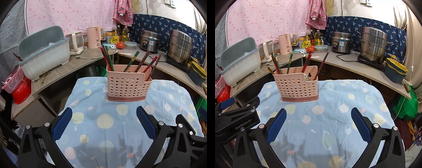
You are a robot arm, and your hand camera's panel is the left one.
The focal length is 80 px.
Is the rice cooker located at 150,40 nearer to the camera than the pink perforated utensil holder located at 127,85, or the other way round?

The pink perforated utensil holder.

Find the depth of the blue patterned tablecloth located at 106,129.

Around 25.1 cm.

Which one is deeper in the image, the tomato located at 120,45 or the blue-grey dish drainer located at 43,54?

The tomato.

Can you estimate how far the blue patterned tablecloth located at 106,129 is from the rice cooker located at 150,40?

Around 91.9 cm.

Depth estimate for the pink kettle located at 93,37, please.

Around 72.2 cm.

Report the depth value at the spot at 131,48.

Around 81.0 cm.

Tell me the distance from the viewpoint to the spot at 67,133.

Around 23.3 cm.

